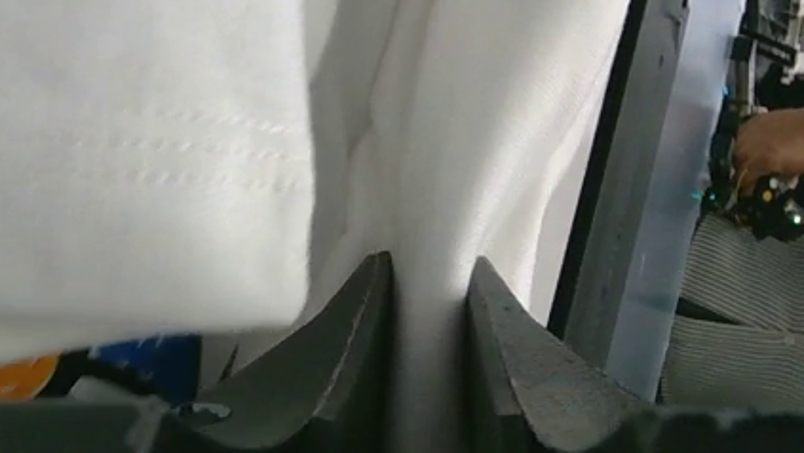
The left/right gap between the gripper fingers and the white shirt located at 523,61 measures 19 millimetres to the right.
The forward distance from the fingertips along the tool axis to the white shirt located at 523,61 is 25 millimetres.
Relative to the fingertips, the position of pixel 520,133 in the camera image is higher.
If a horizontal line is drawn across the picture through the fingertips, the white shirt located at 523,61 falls above it.
